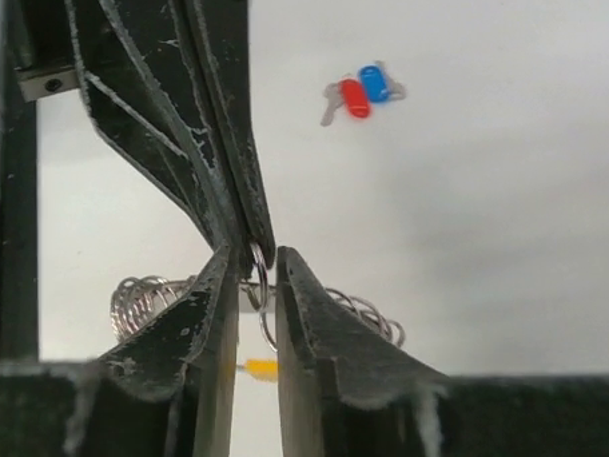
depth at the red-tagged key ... 526 mm
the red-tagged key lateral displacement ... Right by 88 mm
